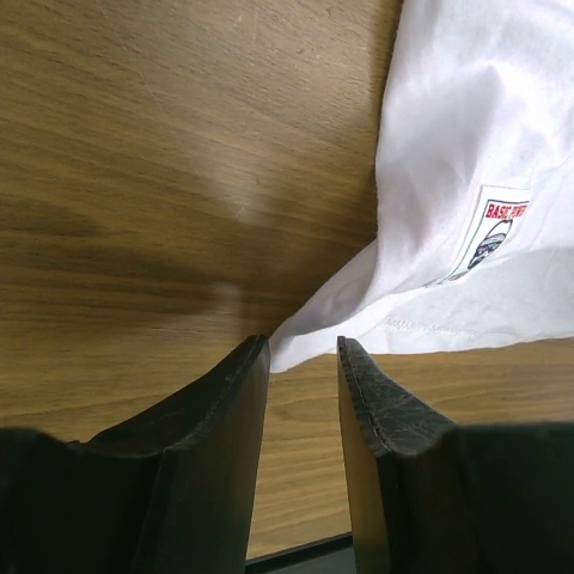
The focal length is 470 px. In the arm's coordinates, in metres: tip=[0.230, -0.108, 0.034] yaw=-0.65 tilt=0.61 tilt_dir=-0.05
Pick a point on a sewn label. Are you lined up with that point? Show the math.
Sewn label: at (501, 206)
Where the gripper would land if it went straight down: (267, 305)
Offset right in the picture: about 0.079 m
Offset up in the picture: about 0.031 m
Picture right, in the arm's axes = (cos(yaw), sin(yaw)) = (cos(-0.65), sin(-0.65)) = (0.796, -0.605)
Picture up, in the arm's axes = (-sin(yaw), cos(yaw)) = (0.605, 0.796)
Move = offset right * picture right + offset up * picture up = 0.079 * (0.796, -0.605) + 0.031 * (0.605, 0.796) = (0.082, -0.023) m
Goal = tip + move = (0.230, -0.108) + (0.082, -0.023) = (0.312, -0.131) m
Length of the move = sqrt(0.082^2 + (-0.023)^2) = 0.085 m
Lined up (within 0.02 m)? 0.085 >= 0.02, so no
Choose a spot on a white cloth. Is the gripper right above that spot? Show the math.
White cloth: at (560, 107)
Where the gripper would land if it went straight down: (267, 305)
Offset right in the picture: about 0.106 m
Offset up in the picture: about 0.060 m
Picture right, in the arm's axes = (cos(yaw), sin(yaw)) = (cos(-0.65), sin(-0.65)) = (0.796, -0.605)
Picture up, in the arm's axes = (-sin(yaw), cos(yaw)) = (0.605, 0.796)
Move = offset right * picture right + offset up * picture up = 0.106 * (0.796, -0.605) + 0.060 * (0.605, 0.796) = (0.121, -0.016) m
Goal = tip + move = (0.230, -0.108) + (0.121, -0.016) = (0.351, -0.124) m
Length of the move = sqrt(0.121^2 + (-0.016)^2) = 0.122 m
Lined up (within 0.02 m)? 0.122 >= 0.02, so no
